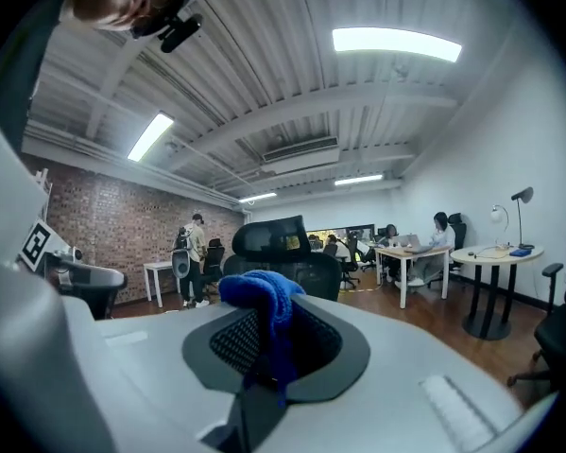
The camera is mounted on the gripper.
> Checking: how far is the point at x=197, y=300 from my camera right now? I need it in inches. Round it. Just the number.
85
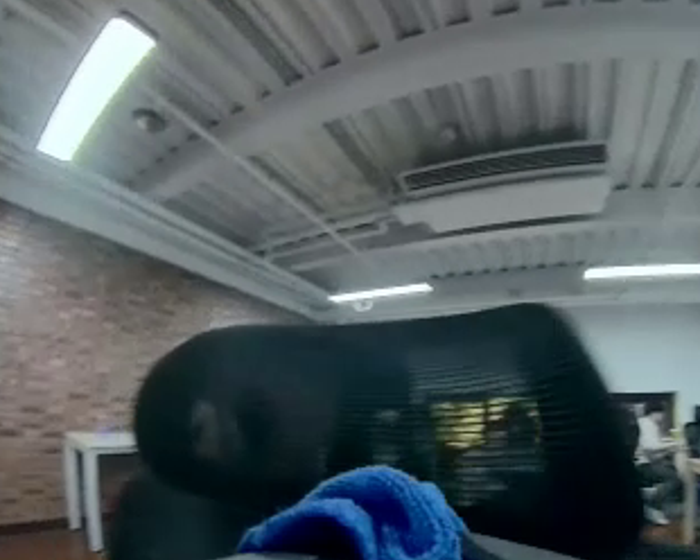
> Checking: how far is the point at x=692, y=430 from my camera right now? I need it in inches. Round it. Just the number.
65
